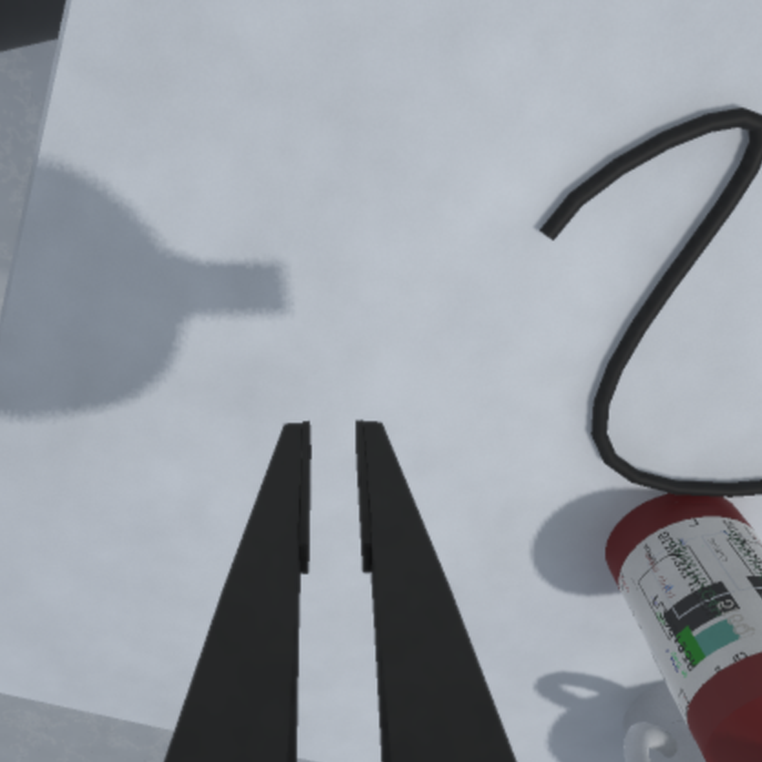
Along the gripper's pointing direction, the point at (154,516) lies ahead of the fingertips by 5.8 cm.
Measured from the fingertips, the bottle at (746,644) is 16.0 cm away.
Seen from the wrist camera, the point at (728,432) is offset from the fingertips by 15.3 cm to the right.
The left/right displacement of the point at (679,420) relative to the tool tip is 13.2 cm to the right.
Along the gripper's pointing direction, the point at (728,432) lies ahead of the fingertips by 6.7 cm.
